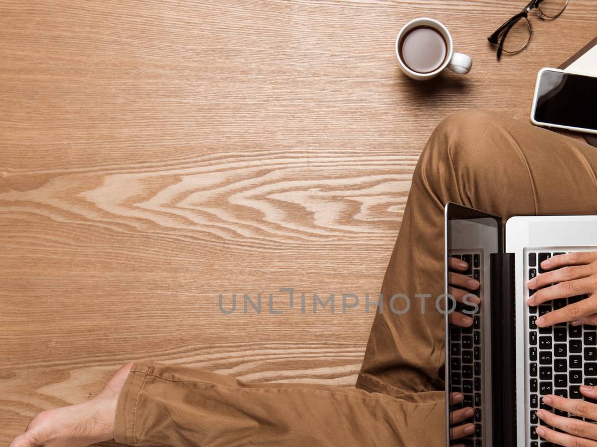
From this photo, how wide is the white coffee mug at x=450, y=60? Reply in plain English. Maybe 7.9 centimetres.
